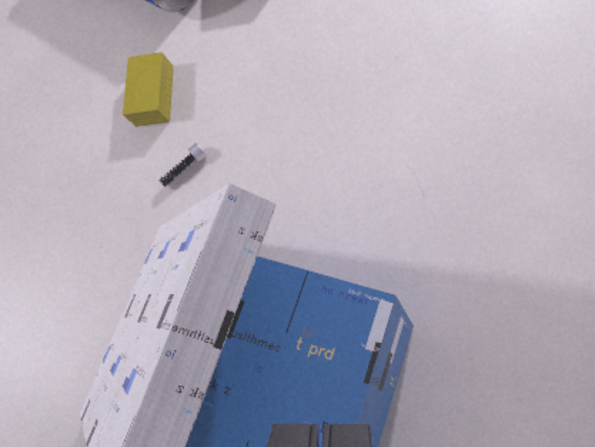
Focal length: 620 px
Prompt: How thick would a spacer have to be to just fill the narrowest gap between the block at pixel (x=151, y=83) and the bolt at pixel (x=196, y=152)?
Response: 0.036 metres

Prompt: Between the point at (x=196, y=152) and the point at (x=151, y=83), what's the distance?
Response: 0.068 metres

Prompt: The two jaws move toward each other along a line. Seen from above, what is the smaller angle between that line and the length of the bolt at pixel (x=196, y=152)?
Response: 42°

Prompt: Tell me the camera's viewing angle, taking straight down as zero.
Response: 25°

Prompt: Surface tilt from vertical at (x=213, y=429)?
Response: 90°

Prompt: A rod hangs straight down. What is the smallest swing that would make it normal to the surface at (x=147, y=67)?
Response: 0°

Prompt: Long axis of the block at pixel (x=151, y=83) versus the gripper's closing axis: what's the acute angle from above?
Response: 87°

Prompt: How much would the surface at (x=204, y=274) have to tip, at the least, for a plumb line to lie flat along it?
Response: 51°

